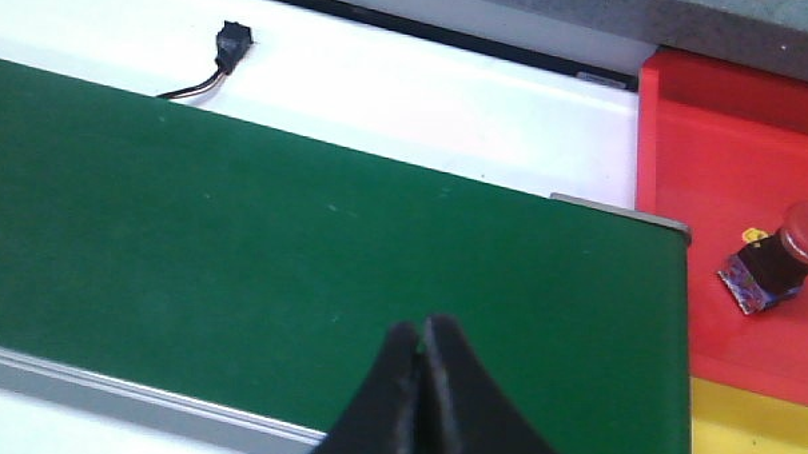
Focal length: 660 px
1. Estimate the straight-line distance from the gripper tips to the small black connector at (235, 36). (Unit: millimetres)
~407 mm
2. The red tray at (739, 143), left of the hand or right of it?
Right
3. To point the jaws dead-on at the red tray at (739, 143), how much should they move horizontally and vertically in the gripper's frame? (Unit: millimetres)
233 mm to the right, 68 mm down
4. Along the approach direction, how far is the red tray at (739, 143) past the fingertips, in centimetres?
~37.6 cm
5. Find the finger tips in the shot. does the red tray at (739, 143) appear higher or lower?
Higher
